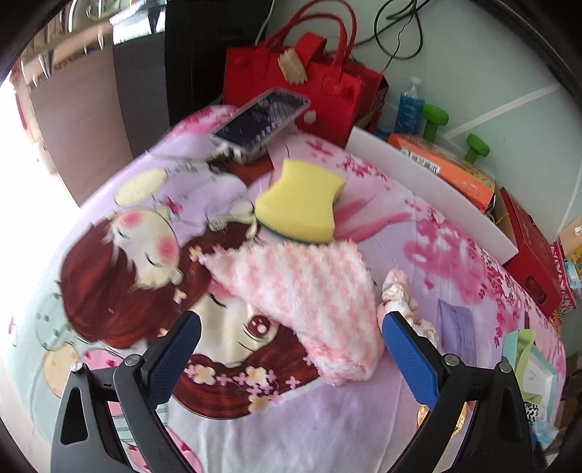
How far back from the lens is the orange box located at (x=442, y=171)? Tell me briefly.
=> The estimated depth of the orange box located at (x=442, y=171) from the camera is 31.6 cm.
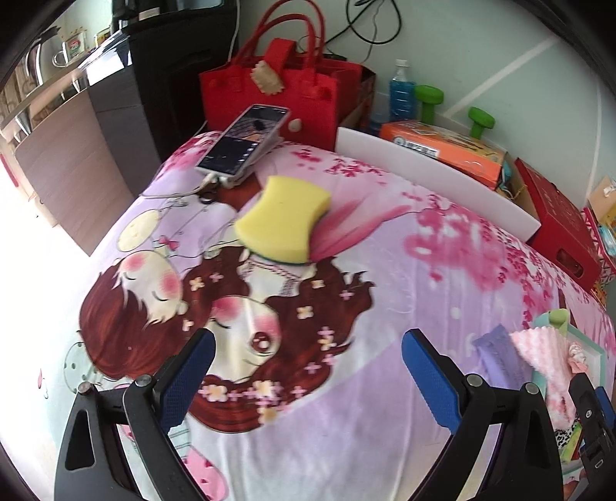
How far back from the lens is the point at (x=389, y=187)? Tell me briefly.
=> The estimated depth of the point at (x=389, y=187) from the camera is 31.2 cm.
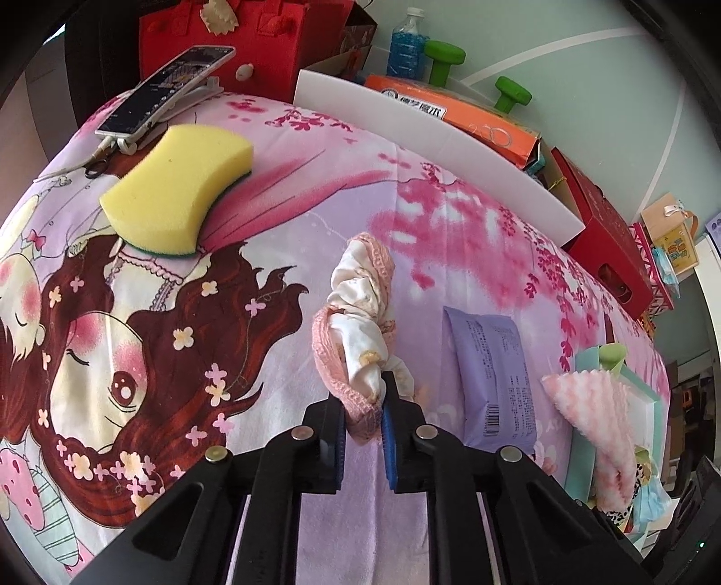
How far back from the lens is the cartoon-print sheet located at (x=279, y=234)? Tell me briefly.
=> The estimated depth of the cartoon-print sheet located at (x=279, y=234) from the camera is 16.5 cm.
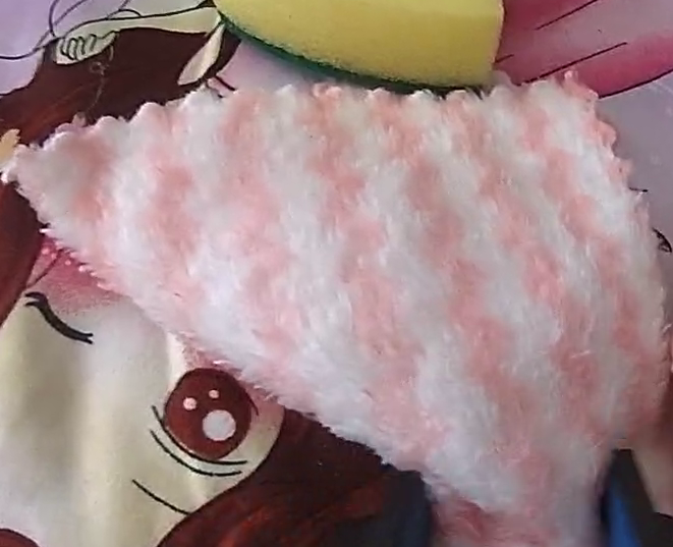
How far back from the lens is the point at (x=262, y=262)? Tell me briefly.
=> The estimated depth of the point at (x=262, y=262) from the camera is 11.7 cm.
